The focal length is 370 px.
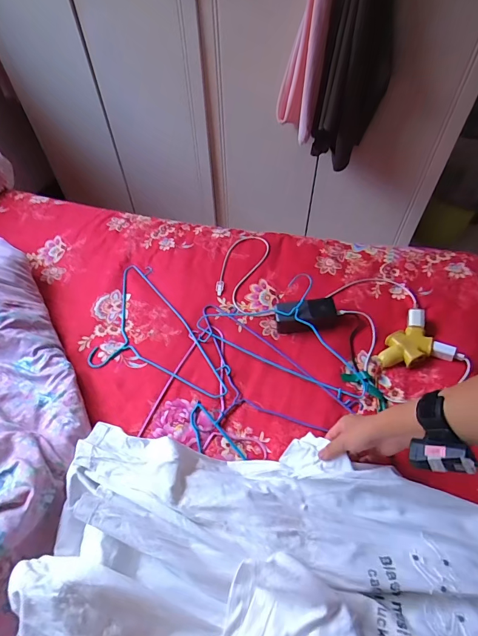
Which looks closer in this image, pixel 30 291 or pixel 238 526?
pixel 238 526

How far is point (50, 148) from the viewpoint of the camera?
152.1 cm

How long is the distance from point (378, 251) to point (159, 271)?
0.541 metres

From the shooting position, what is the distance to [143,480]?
1.852 feet

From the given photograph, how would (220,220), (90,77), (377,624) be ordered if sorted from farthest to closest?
1. (220,220)
2. (90,77)
3. (377,624)

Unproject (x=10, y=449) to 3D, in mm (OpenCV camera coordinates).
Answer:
(-357, 206, 575)

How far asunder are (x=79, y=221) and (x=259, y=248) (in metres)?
0.510

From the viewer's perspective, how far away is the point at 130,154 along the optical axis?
1.410 meters

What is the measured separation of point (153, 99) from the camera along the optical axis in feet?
3.928

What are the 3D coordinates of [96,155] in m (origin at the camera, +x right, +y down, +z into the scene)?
(-0.569, -0.649, 1.471)

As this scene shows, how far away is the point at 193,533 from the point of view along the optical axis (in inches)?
20.81

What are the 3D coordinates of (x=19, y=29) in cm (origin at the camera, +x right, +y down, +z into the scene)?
(-68.9, -90.6, 115.3)

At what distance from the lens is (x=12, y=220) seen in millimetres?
1035

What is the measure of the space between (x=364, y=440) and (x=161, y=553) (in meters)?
0.323

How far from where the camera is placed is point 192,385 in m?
0.742

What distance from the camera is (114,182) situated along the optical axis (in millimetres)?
1558

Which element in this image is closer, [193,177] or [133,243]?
[133,243]

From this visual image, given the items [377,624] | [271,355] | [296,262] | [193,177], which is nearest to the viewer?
[377,624]

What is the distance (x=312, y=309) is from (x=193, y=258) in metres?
0.330

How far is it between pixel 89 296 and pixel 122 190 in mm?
875

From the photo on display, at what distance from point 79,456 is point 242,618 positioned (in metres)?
0.328

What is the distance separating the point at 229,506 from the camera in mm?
547
